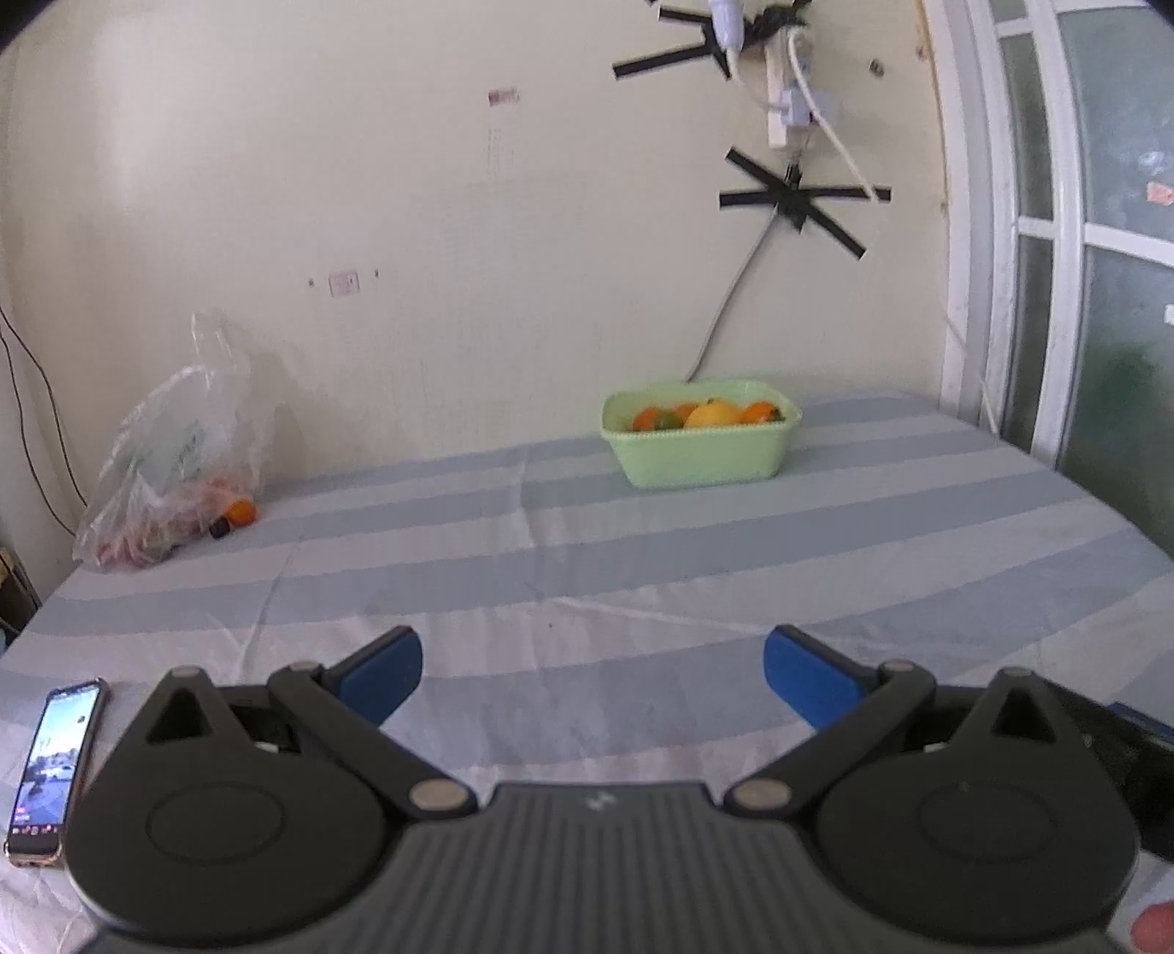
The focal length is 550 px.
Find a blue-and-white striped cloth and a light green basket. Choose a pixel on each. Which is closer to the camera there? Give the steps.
Blue-and-white striped cloth: pixel (593, 621), depth ≈ 31.6 cm
Light green basket: pixel (748, 452), depth ≈ 43.3 cm
Compare the depths: 31.6 < 43.3
Closer to the camera: blue-and-white striped cloth
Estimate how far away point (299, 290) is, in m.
0.498
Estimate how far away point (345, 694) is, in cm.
9.4
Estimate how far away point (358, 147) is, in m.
0.436
